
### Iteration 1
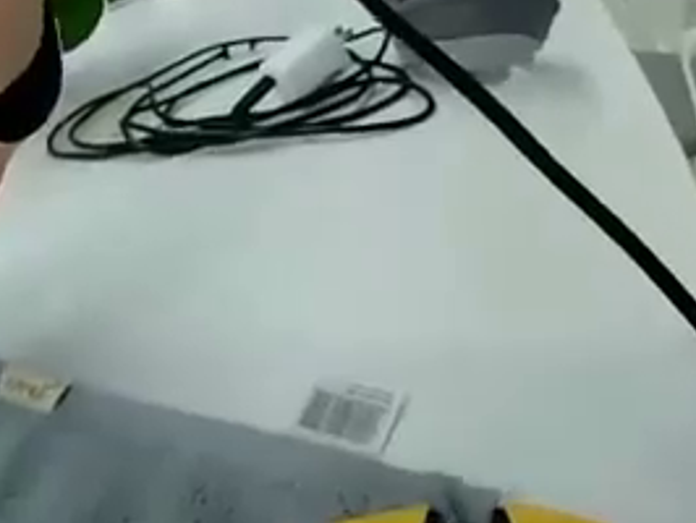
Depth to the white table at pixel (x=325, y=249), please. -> 22.6cm
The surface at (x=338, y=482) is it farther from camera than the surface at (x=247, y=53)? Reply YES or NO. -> NO
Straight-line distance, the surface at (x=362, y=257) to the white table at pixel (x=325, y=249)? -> 1.7cm

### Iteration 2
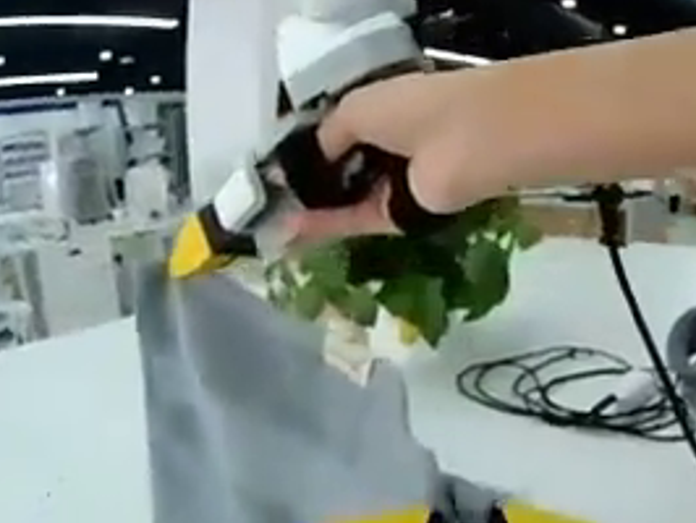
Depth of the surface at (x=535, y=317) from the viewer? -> 96.8cm
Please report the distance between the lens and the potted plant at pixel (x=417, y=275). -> 70.6cm

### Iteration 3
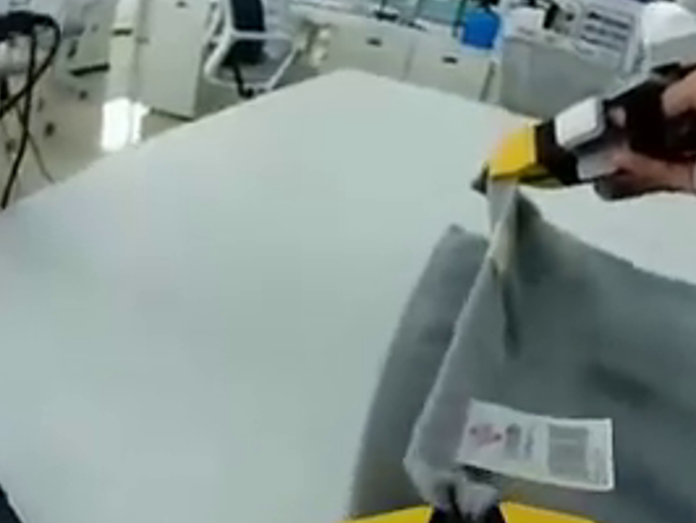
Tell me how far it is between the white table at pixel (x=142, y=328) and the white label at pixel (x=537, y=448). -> 19.5cm
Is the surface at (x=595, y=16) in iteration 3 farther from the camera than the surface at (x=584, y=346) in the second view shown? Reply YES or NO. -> YES
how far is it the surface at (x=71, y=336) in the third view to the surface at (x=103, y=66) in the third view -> 403.7cm
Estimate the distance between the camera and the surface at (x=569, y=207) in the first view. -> 22.3cm
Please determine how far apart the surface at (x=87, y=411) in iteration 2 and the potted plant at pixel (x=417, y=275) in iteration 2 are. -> 49.6cm
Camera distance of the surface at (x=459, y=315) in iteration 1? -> 18.4cm
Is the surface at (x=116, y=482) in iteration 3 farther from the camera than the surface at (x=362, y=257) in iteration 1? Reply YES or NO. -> NO
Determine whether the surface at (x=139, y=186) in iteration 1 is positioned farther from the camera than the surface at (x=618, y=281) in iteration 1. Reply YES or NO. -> YES
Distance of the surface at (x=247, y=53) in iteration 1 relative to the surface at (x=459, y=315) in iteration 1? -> 40.7cm
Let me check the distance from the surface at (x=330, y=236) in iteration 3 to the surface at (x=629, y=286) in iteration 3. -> 23.0cm
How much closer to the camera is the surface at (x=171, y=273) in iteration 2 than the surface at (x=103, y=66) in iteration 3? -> 329.6cm
